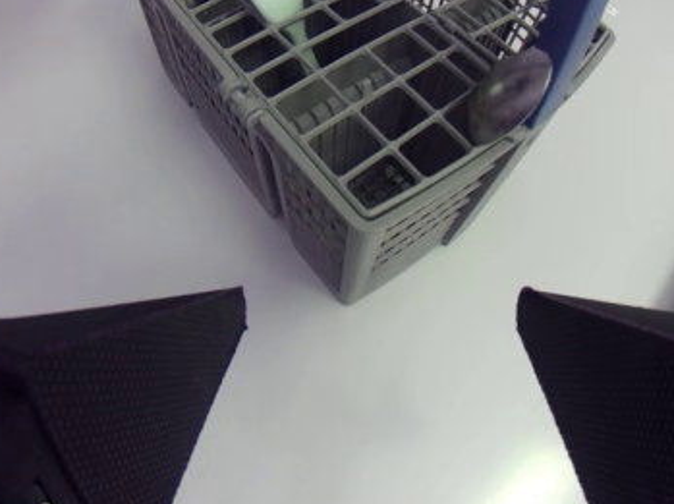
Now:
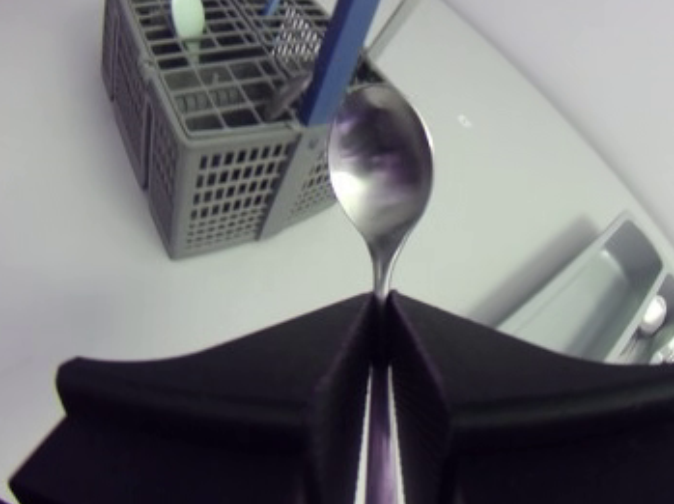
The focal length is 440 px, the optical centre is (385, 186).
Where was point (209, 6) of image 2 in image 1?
out of view
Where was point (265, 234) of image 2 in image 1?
[456, 235]
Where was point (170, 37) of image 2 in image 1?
[258, 30]
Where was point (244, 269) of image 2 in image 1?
[435, 286]
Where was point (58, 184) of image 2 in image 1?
[163, 245]
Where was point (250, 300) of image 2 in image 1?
[452, 324]
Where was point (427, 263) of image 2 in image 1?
[630, 209]
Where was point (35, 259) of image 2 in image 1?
hidden
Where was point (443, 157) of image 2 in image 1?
[607, 62]
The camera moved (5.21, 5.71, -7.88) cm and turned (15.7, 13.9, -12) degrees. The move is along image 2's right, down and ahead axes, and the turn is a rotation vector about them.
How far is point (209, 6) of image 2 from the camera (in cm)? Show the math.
Match in image 1: out of view, so can't triangulate
Depth by eye ≈ 26.2 cm
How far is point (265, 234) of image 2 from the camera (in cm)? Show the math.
Match in image 1: (456, 235)
Lens distortion: small
Corrected for the turn = (456, 235) rotated by (-15.7, -13.9, 12) degrees = (324, 367)
Disparity in y = 367 − 234 = 133 px
Pixels from centre = 367 − 186 = 181 px
Depth = (focal length × move down − pixels from centre × move ahead) ÷ disparity = (440 × 5.71 − 181 × (-7.88)) ÷ 133 = (2512.4 − (-1426.28)) ÷ 133 = 3938.68 ÷ 133 = 29.6 cm
